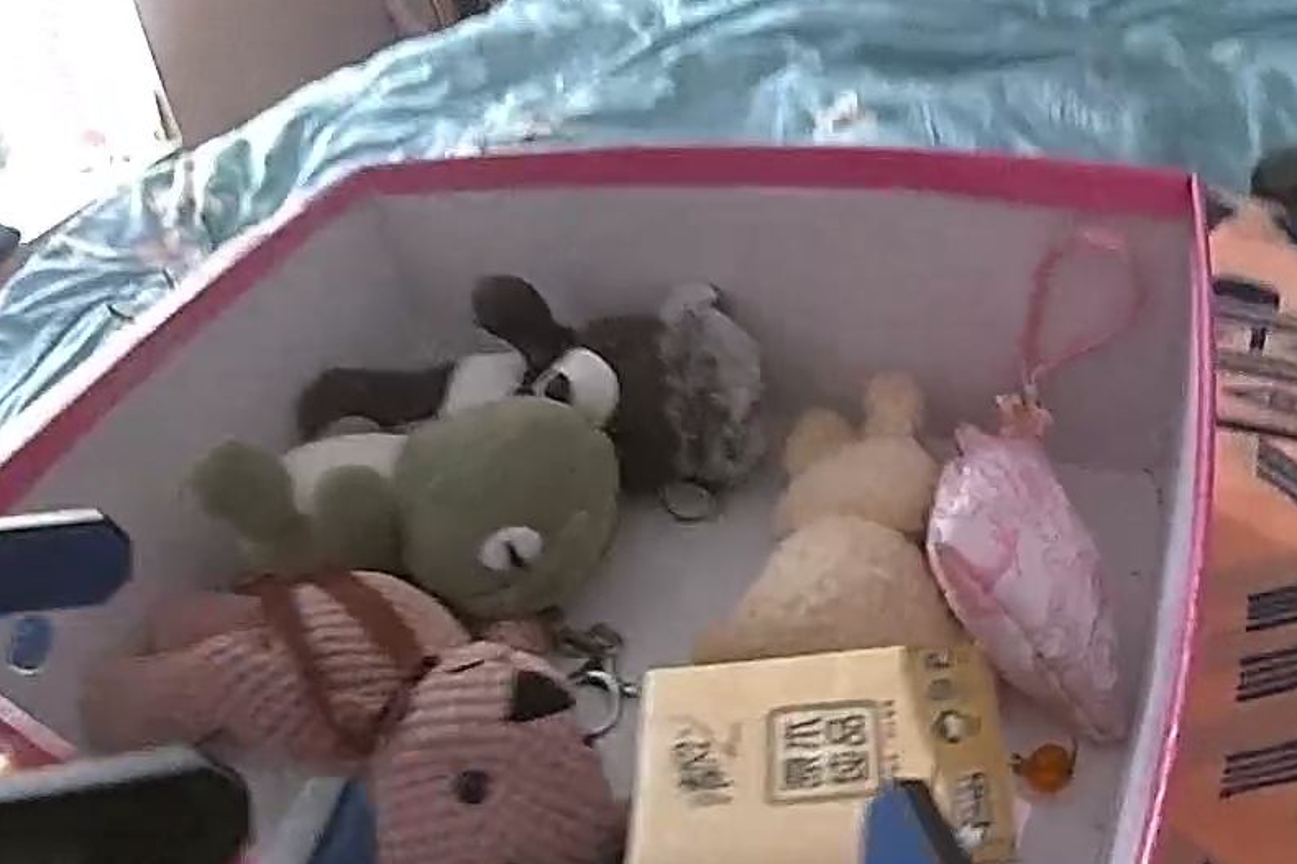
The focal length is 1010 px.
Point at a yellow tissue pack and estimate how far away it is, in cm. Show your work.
Pixel: (788, 762)
Edge pixels: (633, 794), (1003, 748)
Span in the image = √((1003 - 633)² + (794 - 748)²) = 373 px
Physical span ≈ 7.2 cm
Depth = focal length × physical span / span in the image = 1010 × 7.2 / 373 = 19.5 cm
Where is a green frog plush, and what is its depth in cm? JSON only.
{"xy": [490, 500], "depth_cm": 27.0}
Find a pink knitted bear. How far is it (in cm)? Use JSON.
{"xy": [393, 700], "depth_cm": 22.4}
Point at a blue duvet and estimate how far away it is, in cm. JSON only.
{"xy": [984, 7], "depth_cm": 93.1}
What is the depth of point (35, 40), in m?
1.955
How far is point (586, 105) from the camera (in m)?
0.854
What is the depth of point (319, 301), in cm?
35.0
